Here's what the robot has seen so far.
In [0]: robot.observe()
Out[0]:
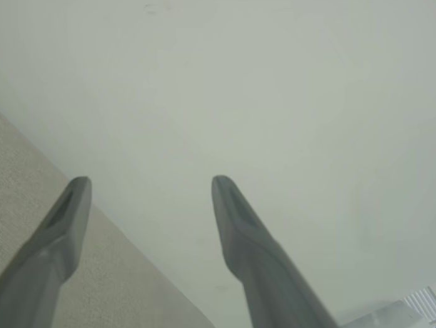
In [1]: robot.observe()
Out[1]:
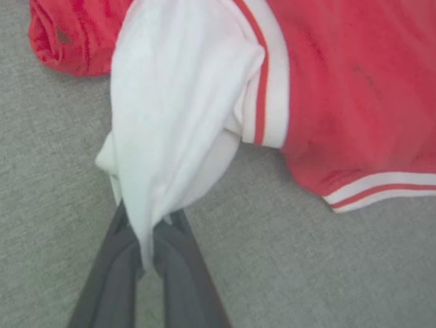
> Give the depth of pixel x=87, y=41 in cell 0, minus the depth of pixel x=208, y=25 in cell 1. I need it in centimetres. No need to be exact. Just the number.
39
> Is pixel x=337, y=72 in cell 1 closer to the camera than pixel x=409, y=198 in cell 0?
Yes.
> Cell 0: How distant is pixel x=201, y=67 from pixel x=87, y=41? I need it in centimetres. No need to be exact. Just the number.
21
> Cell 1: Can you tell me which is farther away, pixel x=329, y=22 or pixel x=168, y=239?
pixel x=329, y=22
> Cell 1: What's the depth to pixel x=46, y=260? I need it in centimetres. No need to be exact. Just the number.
13
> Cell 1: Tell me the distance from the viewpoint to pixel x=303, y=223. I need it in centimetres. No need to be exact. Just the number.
17
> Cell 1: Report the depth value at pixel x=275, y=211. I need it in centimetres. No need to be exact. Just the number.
17
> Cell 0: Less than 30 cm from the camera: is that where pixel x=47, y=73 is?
No.
